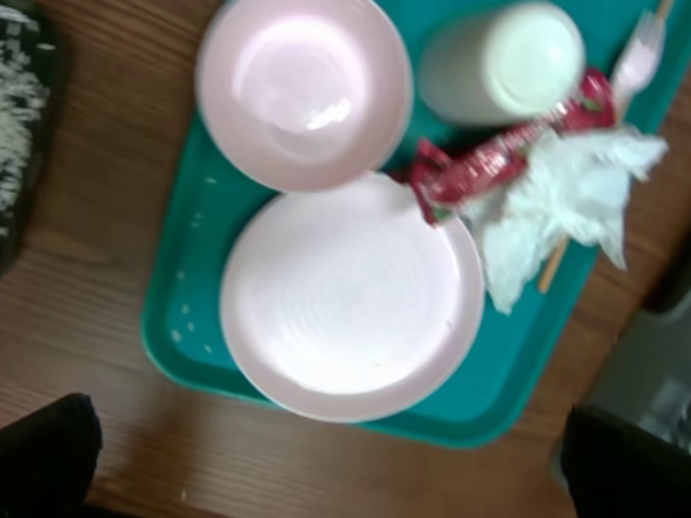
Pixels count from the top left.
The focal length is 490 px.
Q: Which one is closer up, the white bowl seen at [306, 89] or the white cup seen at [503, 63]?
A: the white cup
